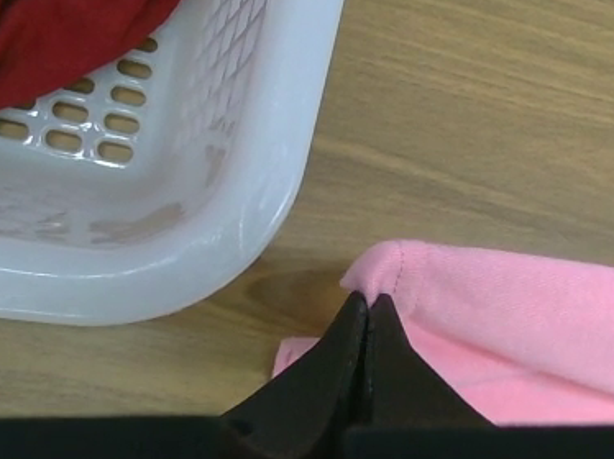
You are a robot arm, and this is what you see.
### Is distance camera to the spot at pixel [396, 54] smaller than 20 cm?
no

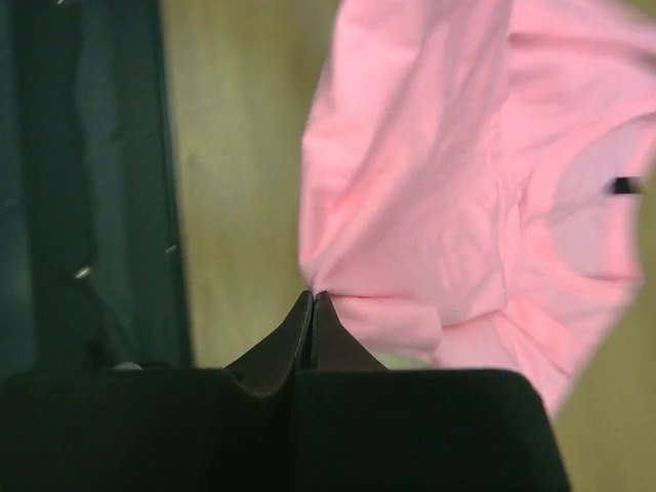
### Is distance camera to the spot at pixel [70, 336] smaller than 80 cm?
yes

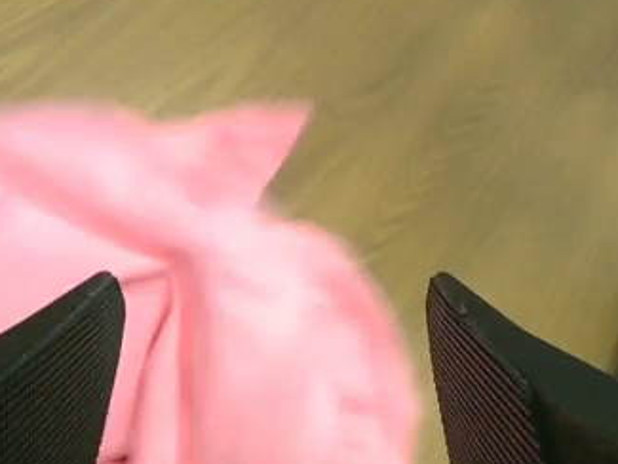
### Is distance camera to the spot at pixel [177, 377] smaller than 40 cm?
yes

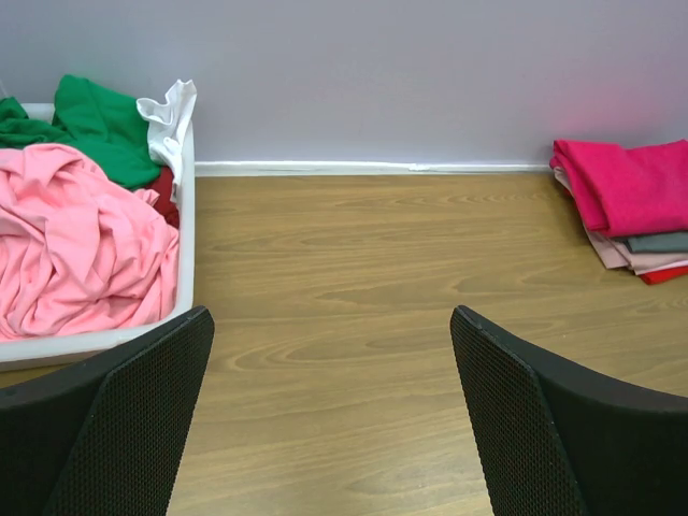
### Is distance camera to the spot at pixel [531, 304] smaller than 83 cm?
yes

